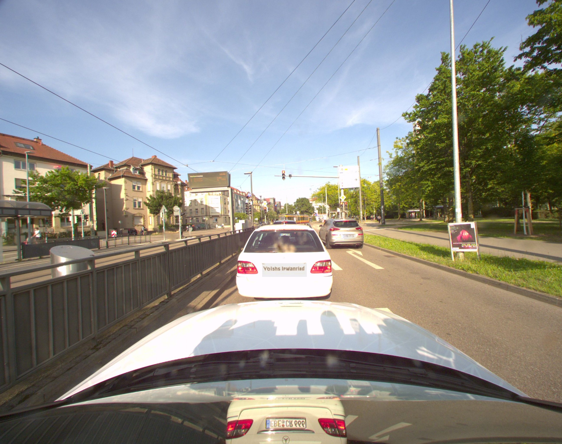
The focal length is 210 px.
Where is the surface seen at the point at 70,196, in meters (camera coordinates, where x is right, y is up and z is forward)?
(-29.42, 3.22, 28.82)

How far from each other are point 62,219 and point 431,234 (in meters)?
56.1

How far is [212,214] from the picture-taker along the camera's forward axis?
2928 inches

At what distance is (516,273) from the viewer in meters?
4.79

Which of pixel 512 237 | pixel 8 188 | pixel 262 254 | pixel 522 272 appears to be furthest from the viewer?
pixel 8 188

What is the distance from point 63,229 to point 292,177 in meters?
39.5

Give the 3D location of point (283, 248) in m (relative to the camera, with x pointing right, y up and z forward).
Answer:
(-0.02, -0.47, 3.60)

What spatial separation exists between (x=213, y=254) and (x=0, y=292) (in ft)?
18.6

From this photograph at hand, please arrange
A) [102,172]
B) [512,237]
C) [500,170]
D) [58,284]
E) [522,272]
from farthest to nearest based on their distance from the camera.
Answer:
[102,172]
[500,170]
[512,237]
[58,284]
[522,272]

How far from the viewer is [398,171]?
21012mm

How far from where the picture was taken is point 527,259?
19.2ft

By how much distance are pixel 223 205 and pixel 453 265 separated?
77.1 m

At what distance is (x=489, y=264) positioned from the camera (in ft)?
19.0

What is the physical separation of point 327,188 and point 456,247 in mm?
64253

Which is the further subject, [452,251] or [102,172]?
[102,172]

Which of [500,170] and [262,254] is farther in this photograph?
[500,170]

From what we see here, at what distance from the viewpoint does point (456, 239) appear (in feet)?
21.7

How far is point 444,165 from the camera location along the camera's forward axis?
14490mm

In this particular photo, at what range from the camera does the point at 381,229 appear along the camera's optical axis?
22749 millimetres

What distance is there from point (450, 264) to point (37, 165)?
52182mm

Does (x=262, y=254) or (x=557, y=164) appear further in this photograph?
(x=557, y=164)

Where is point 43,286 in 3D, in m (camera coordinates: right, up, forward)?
(-6.89, -1.87, 6.01)

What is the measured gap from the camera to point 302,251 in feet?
11.5
